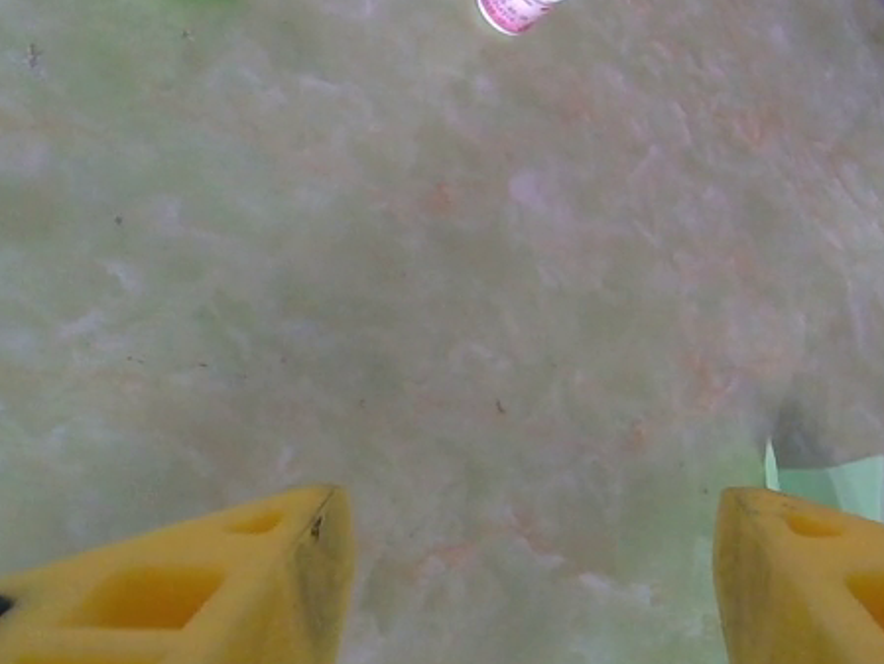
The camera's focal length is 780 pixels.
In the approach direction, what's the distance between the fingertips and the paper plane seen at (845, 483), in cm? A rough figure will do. 21 cm
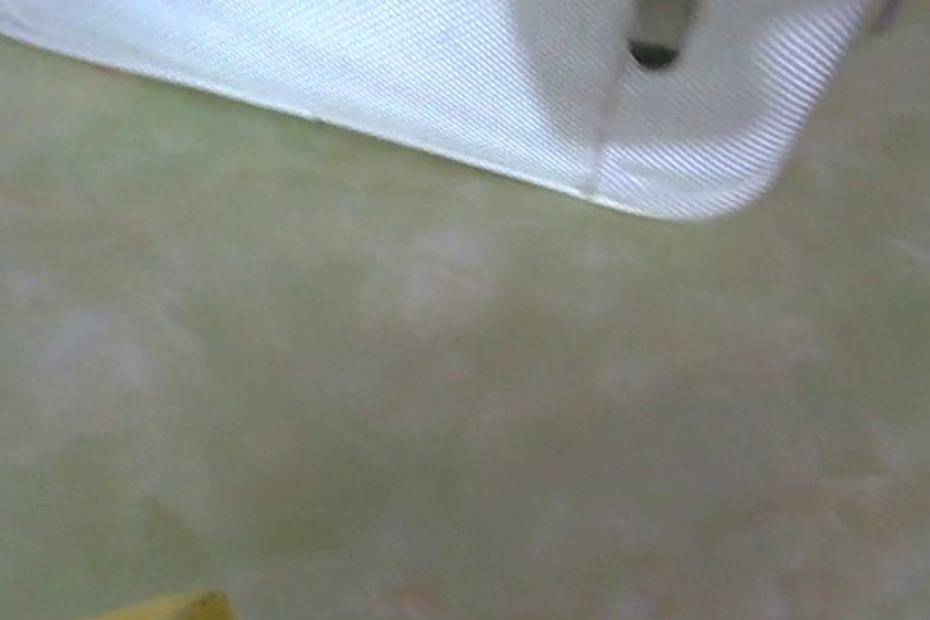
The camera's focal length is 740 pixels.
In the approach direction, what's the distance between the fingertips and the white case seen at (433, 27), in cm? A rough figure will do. 11 cm
